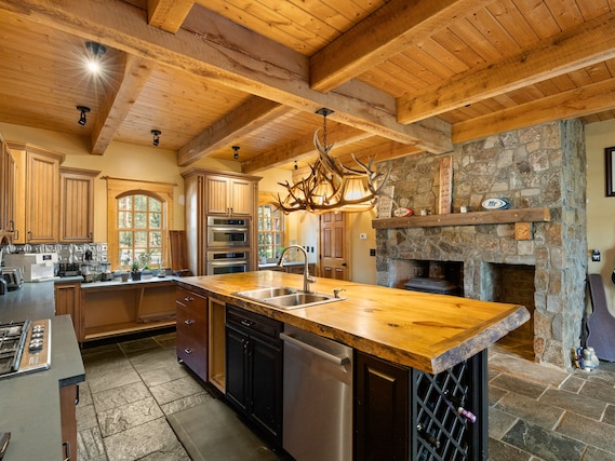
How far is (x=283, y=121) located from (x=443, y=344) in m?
3.21

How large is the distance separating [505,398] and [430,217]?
2.15 meters

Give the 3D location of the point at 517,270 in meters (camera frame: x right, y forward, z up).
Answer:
(2.83, 4.24, -0.54)

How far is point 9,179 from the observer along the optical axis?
288cm

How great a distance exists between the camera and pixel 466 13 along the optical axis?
64.1 inches

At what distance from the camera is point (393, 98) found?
3187 millimetres

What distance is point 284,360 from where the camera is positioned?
6.61 feet

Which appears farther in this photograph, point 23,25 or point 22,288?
point 22,288

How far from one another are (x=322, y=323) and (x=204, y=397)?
180 cm

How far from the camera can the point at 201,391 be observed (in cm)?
299

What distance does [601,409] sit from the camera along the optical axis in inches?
98.5

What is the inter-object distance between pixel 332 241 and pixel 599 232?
393 cm

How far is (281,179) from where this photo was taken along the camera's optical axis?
254 inches

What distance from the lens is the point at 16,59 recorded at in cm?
256

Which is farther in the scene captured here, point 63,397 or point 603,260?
point 603,260

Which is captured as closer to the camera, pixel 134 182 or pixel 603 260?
pixel 603 260

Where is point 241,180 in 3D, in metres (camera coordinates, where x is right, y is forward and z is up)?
(-1.06, 5.37, 0.81)

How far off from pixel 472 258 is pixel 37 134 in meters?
5.50

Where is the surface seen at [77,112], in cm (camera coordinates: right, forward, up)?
(-248, 365, 128)

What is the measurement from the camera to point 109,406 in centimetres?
276

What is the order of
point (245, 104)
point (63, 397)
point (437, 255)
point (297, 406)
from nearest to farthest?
point (63, 397), point (297, 406), point (245, 104), point (437, 255)

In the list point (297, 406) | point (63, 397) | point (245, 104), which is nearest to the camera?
point (63, 397)

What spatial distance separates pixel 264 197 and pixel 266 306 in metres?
4.30
